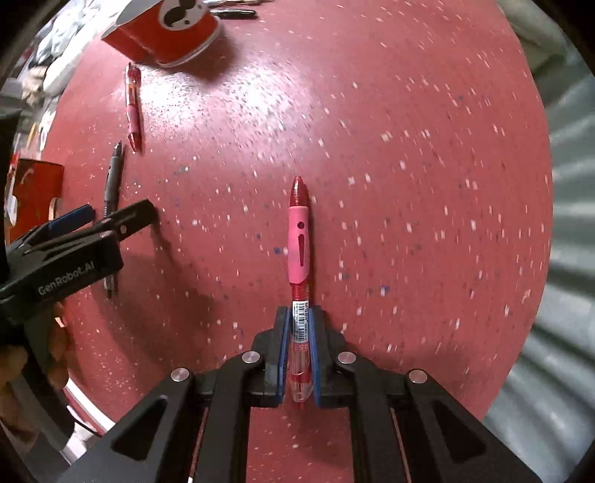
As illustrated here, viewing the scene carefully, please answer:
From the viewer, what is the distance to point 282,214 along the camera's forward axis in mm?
132

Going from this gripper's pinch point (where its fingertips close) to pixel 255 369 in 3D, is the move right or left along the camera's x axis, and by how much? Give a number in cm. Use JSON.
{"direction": "left", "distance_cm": 1.8}

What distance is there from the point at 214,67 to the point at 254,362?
0.208m

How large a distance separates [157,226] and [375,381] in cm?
16.7

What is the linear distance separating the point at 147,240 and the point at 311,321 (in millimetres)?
136

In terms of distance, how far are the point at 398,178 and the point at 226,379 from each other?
0.432 ft

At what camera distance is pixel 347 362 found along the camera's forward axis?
0.083 m

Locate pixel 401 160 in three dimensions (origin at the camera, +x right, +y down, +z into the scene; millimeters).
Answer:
(61, -56, 119)

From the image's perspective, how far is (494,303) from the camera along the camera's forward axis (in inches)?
4.51

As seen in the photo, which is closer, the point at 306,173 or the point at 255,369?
the point at 255,369

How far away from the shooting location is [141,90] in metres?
0.143

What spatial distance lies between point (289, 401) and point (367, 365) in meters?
0.092

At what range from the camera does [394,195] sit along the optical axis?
0.398 feet

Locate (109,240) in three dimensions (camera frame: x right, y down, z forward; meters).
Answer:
(-0.094, -0.007, 0.086)

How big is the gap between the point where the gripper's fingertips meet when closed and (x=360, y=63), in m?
0.175

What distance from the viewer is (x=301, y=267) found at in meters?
0.117

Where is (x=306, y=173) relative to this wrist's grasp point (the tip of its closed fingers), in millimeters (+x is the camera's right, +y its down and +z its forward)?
(3, -84, -1)

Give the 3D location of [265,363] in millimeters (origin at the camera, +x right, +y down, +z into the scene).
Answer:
(-14, 45, 86)

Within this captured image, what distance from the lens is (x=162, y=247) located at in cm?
14.8

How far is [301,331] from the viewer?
0.388 ft

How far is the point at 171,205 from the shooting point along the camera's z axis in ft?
0.473

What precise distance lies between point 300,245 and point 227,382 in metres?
0.073
